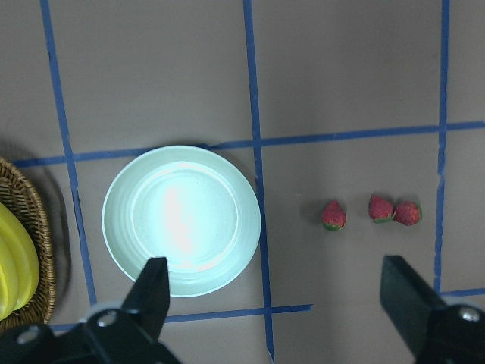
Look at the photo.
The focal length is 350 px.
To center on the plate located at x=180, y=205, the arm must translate left.
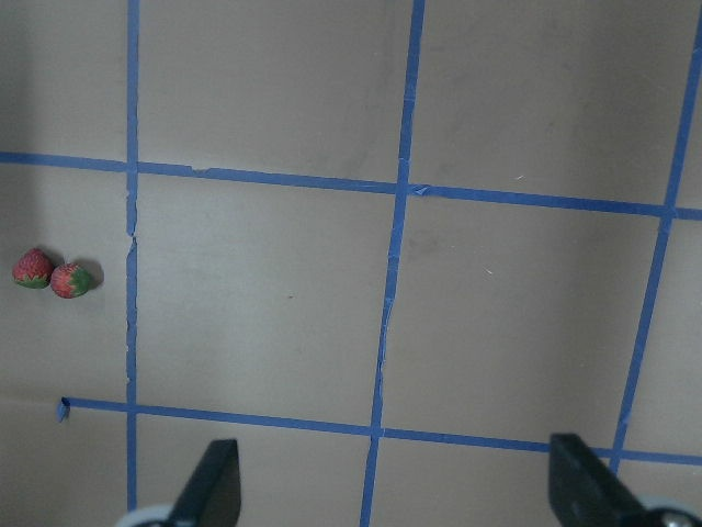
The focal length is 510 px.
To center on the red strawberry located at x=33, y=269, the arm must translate left.
